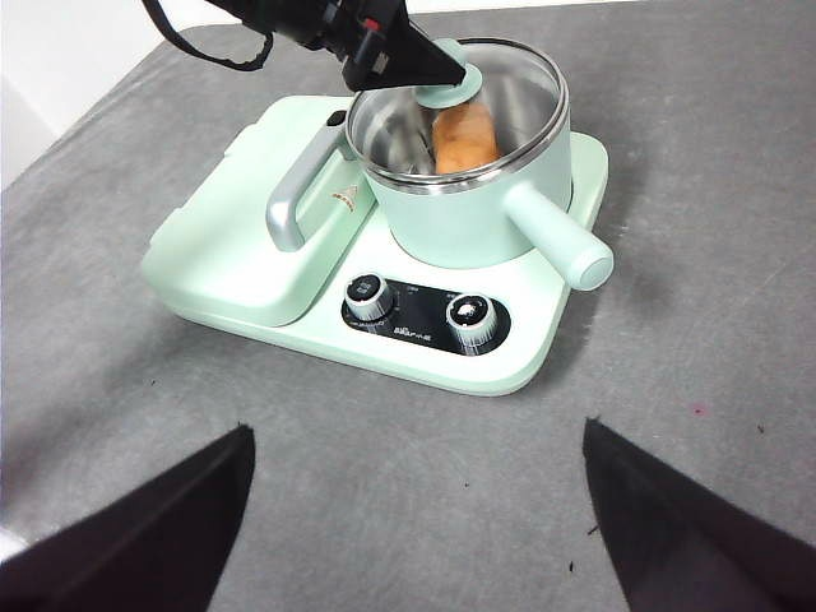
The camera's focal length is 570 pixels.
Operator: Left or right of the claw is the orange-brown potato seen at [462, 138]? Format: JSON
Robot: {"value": "right"}
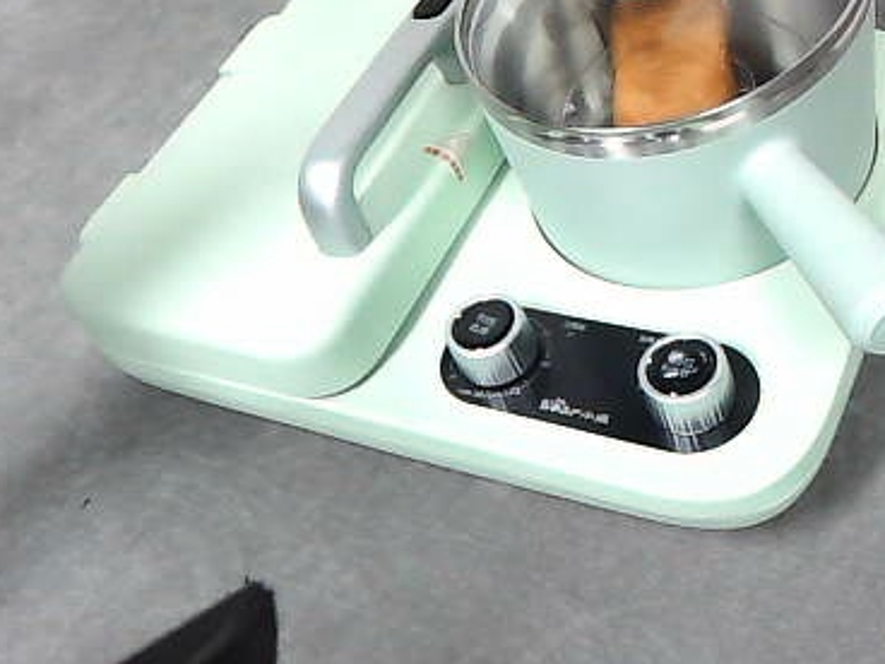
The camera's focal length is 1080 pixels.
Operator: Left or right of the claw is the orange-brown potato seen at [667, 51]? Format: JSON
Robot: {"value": "right"}
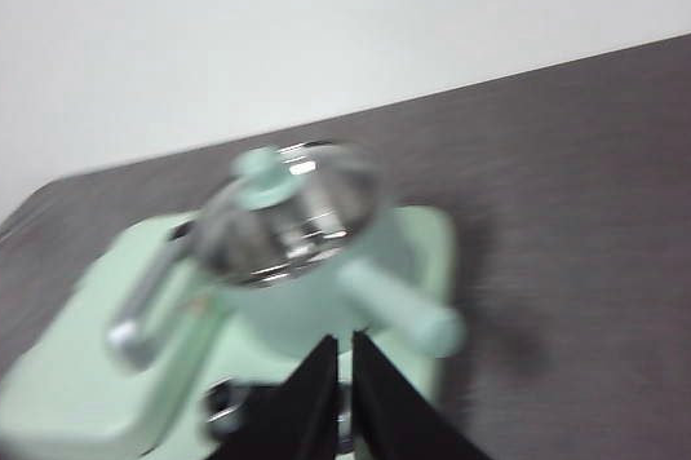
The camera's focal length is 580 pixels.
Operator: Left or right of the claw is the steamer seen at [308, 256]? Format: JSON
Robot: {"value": "left"}
